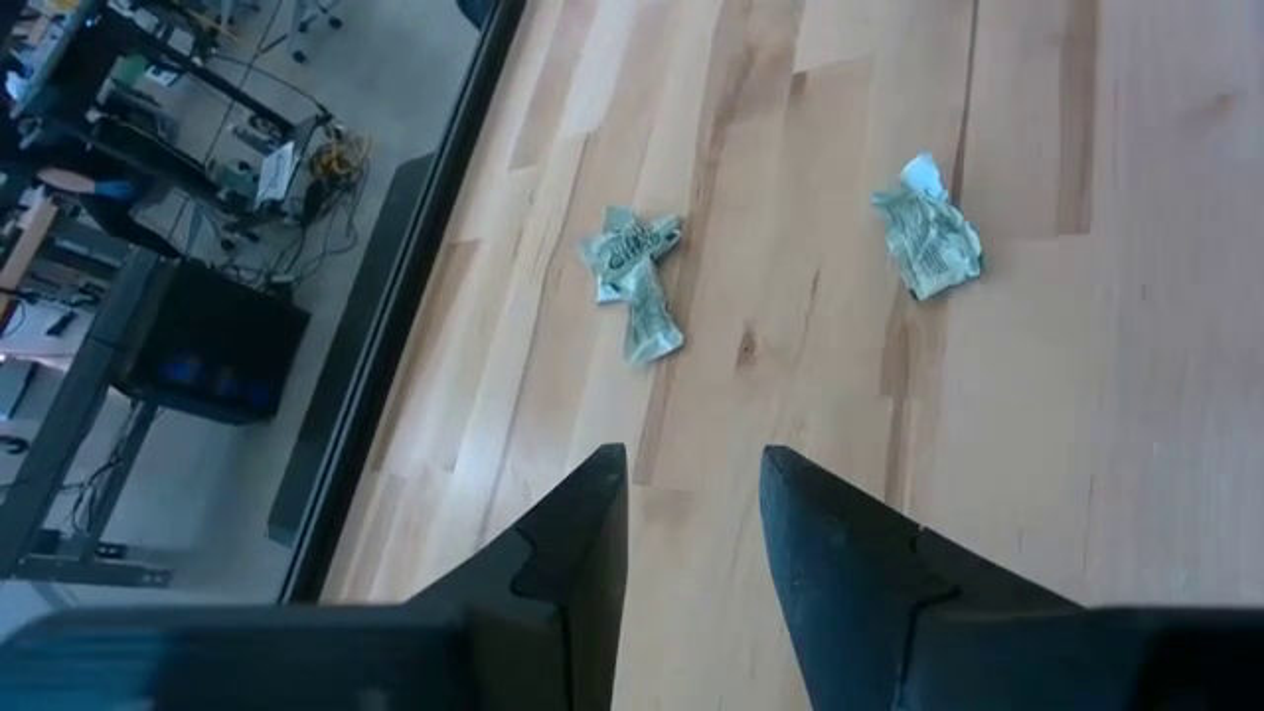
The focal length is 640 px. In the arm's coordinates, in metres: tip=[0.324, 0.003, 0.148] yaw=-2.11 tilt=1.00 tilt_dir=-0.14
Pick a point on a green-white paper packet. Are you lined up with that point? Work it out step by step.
Green-white paper packet: at (933, 237)
Going straight down, the gripper lands at: (893, 603)
Error right in the picture: about 0.044 m
Error up in the picture: about 0.130 m
Picture right, in the arm's axes = (cos(yaw), sin(yaw)) = (cos(-2.11), sin(-2.11)) = (-0.513, -0.858)
Picture up, in the arm's axes = (-sin(yaw), cos(yaw)) = (0.858, -0.513)
Move = error right * picture right + error up * picture up = 0.044 * (-0.513, -0.858) + 0.130 * (0.858, -0.513) = (0.089, -0.104) m
Target = tip + move = (0.324, 0.003) + (0.089, -0.104) = (0.413, -0.101) m
Distance to move = sqrt(0.089^2 + (-0.104)^2) = 0.137 m
Lined up (within 0.02 m)? 0.137 >= 0.02, so no
